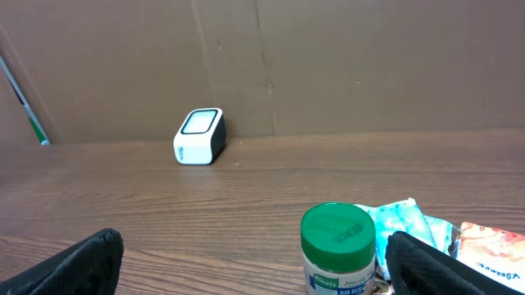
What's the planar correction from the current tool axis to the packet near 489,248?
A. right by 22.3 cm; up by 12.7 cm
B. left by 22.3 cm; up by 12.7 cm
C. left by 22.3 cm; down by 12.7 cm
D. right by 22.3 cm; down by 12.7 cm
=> D.
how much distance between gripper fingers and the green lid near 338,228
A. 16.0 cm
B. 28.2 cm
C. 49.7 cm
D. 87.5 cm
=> A.
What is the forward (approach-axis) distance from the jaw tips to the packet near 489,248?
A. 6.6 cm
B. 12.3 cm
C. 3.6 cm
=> B.
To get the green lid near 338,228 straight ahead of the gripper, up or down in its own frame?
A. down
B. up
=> A.
